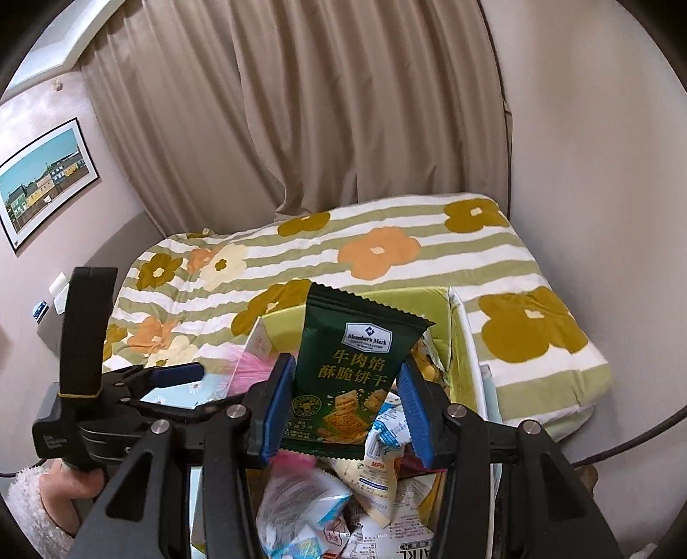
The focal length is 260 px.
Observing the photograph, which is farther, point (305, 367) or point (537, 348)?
point (537, 348)

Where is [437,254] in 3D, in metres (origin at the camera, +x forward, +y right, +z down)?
(0.810, 0.299, -0.126)

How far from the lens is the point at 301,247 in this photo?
1.080m

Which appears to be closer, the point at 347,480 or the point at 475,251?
the point at 347,480

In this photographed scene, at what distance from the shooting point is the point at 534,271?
24.27 inches

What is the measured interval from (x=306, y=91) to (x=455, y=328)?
3.837 feet

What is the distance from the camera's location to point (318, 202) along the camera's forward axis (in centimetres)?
132.8

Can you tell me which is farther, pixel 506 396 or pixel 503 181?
pixel 503 181

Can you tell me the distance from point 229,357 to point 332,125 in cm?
107.5

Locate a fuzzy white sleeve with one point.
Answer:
(33, 508)

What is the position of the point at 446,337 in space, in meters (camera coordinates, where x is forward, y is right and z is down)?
(0.314, 0.129, 0.056)

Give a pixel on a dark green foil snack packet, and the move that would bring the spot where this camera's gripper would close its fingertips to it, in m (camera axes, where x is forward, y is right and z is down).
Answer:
(352, 369), offset (-0.024, 0.002, -0.005)

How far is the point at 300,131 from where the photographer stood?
1.085m

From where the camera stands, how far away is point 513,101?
69.6cm

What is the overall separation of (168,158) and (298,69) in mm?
994

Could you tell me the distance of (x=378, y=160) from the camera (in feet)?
3.793

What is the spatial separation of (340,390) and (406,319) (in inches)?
1.63

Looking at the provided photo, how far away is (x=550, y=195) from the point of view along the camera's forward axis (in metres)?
0.678

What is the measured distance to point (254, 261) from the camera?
1102 mm
